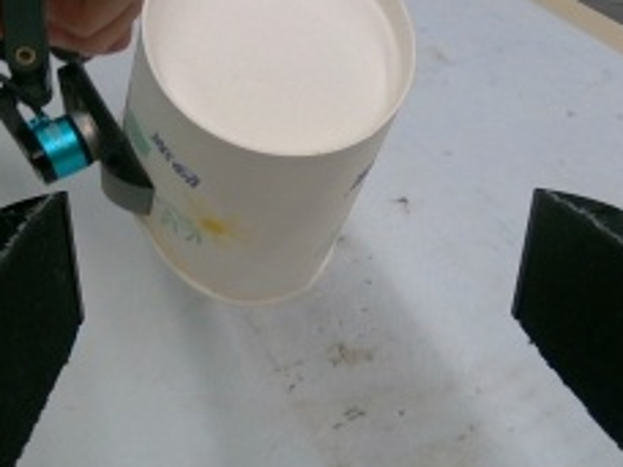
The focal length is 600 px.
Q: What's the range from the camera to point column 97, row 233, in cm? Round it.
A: about 34 cm
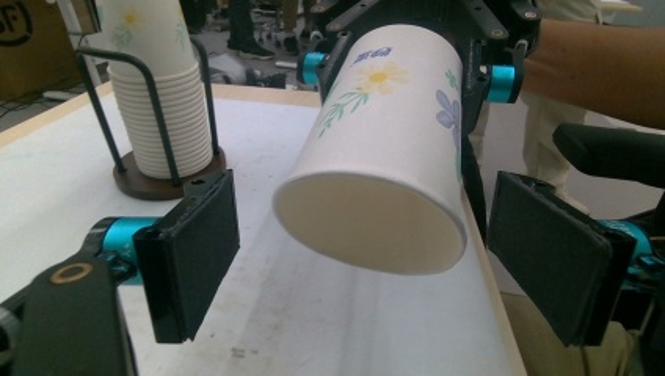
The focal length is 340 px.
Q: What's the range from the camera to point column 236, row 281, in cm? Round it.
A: about 25 cm
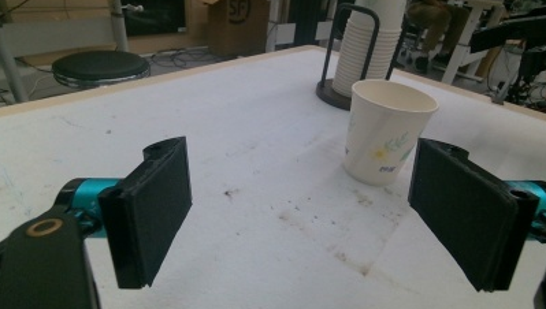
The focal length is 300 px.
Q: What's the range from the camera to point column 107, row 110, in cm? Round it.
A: about 35 cm
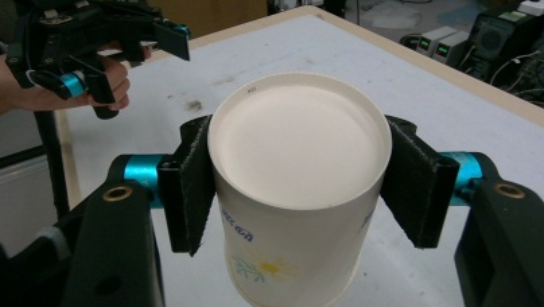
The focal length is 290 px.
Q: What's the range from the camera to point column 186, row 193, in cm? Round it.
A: about 8 cm
